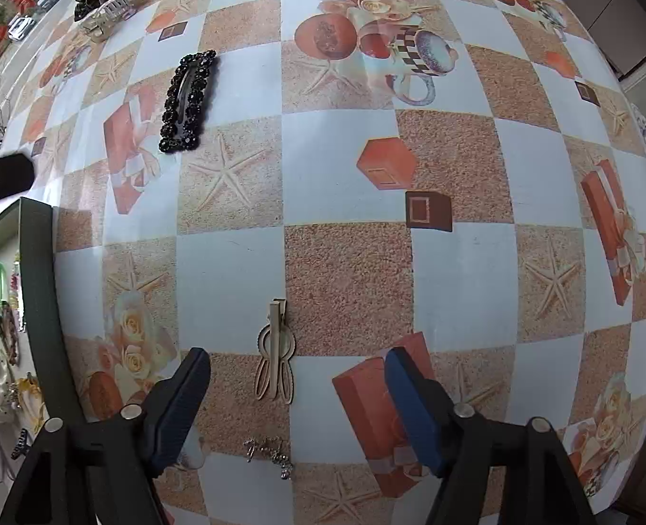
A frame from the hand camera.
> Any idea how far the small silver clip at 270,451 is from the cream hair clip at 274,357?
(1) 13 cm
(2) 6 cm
(2)
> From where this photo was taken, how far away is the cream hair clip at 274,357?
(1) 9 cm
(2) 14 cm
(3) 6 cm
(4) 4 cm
(2)
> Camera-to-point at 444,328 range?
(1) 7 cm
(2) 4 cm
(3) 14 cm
(3)
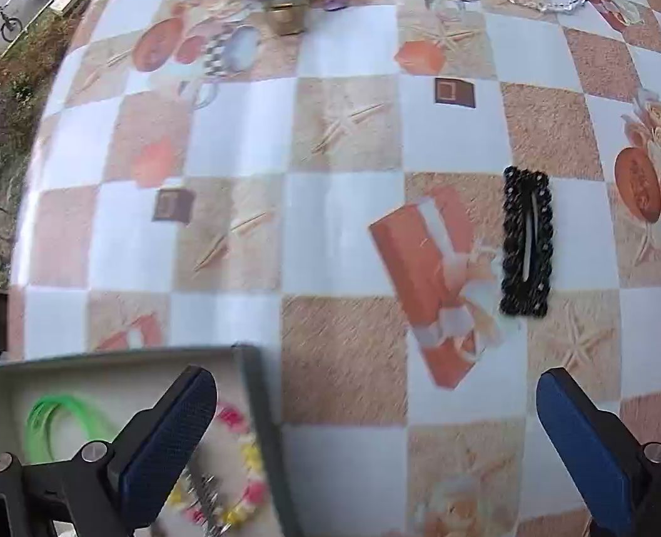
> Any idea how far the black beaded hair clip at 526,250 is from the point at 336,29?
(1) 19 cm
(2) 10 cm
(1)
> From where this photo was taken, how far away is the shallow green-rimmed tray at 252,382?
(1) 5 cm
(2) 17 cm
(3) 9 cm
(2)
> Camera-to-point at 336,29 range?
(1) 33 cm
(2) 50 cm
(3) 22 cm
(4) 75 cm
(3)
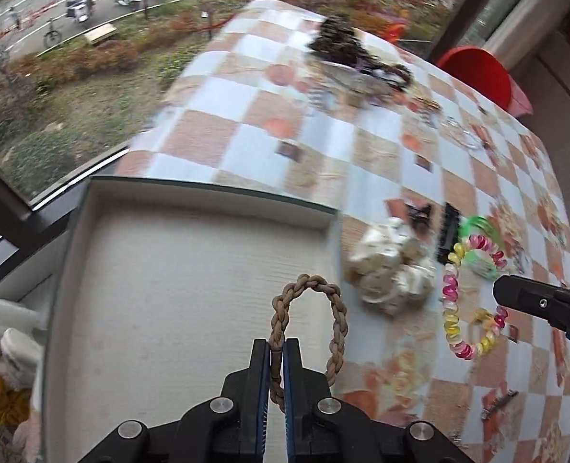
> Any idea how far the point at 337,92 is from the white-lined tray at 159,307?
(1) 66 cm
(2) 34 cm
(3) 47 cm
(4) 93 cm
(2)
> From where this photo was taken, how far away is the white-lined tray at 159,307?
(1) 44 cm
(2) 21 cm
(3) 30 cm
(2)
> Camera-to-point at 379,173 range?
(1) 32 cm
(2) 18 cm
(1)
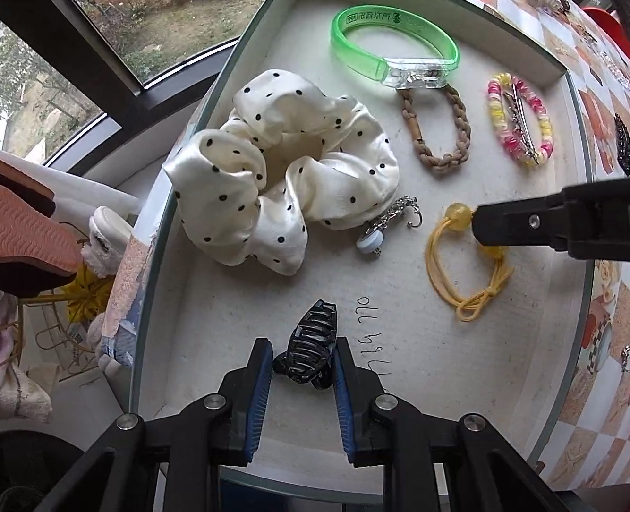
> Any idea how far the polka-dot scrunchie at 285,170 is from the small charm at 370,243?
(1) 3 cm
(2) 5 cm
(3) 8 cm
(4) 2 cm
(2)
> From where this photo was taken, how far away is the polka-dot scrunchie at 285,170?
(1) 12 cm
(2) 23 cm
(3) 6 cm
(1)
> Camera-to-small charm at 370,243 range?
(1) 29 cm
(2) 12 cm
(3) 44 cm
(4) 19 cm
(2)
